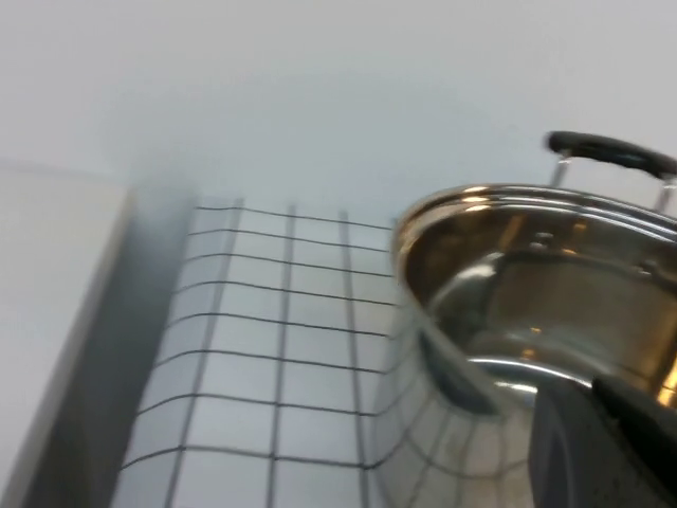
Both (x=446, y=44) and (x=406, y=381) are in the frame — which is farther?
(x=446, y=44)

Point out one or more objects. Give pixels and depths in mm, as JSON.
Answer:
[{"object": "pale ledge", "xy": [53, 297], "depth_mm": 453}]

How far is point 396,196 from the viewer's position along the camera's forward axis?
0.630 metres

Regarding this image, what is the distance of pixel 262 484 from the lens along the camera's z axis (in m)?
0.339

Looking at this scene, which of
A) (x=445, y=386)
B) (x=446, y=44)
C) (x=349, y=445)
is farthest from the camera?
(x=446, y=44)

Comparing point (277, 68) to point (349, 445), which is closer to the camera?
point (349, 445)

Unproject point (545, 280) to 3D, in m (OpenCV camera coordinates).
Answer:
(0.139, 0.013, 0.423)

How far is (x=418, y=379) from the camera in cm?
29.0

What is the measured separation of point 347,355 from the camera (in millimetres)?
443

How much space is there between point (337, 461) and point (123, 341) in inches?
16.64

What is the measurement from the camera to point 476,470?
265 mm

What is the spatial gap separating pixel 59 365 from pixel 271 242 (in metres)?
0.213

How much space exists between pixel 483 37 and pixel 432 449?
39.5cm

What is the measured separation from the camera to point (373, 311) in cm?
49.5

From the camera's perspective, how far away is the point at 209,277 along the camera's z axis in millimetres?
504

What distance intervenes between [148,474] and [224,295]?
0.170 m

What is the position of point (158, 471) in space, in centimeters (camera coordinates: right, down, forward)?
(-9.3, 11.0, 33.9)

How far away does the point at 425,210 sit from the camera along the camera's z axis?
35.7 centimetres
